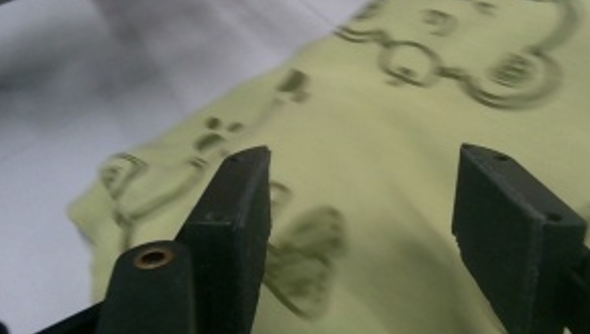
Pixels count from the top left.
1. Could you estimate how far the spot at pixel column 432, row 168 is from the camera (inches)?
5.5 in.
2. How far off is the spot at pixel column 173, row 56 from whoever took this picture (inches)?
10.2 in.
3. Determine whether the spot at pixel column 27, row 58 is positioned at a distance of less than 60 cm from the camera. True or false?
True.
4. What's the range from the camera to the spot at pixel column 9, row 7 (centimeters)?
34.6 cm.
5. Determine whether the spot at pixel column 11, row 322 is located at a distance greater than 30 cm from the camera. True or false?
False.
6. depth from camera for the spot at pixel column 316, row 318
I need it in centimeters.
10.6 cm.
